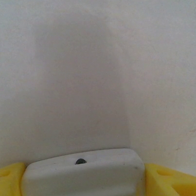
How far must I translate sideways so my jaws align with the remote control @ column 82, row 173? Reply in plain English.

The lateral move that lines the hand up with the remote control @ column 82, row 173 is 0.1 centimeters to the left.

